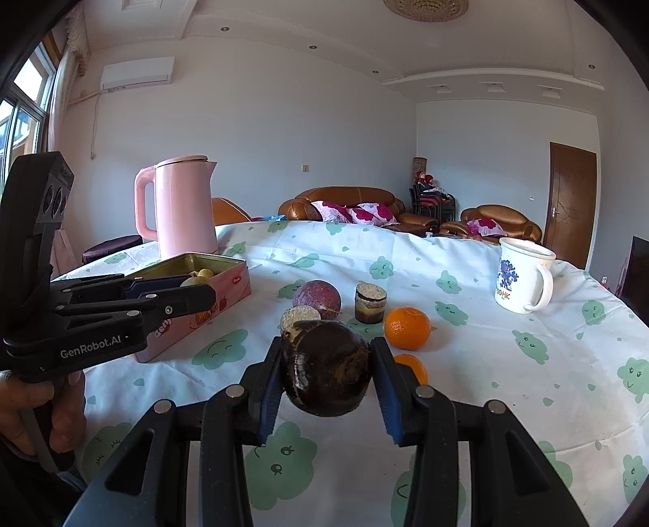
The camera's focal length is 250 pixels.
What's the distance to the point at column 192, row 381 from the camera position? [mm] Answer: about 178 mm
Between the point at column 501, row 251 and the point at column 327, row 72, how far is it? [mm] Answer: about 3641 mm
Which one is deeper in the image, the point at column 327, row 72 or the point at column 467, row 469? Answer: the point at column 327, row 72
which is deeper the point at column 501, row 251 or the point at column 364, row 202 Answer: the point at column 364, row 202
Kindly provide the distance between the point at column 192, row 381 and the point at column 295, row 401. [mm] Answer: about 136 mm
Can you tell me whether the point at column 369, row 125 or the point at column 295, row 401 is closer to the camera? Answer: the point at column 295, row 401
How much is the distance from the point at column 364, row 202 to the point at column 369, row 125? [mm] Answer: about 1378 mm
